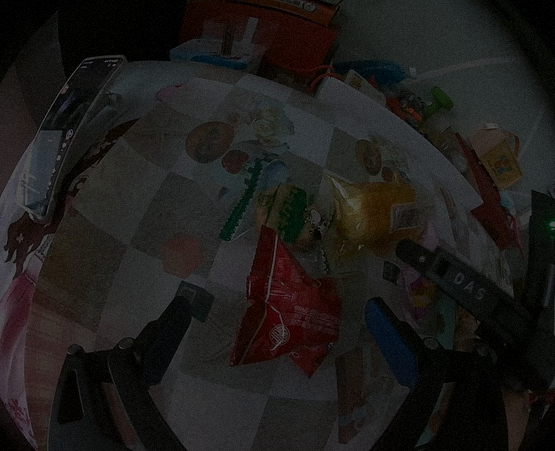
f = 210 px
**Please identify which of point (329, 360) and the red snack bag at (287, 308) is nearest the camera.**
red snack bag at (287, 308)

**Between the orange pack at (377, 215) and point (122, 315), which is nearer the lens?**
point (122, 315)

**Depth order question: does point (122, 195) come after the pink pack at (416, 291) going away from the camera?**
no

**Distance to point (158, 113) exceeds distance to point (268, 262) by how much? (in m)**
0.048

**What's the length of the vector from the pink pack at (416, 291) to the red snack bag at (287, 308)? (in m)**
0.123

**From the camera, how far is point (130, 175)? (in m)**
0.126

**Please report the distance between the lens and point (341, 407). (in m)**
0.124

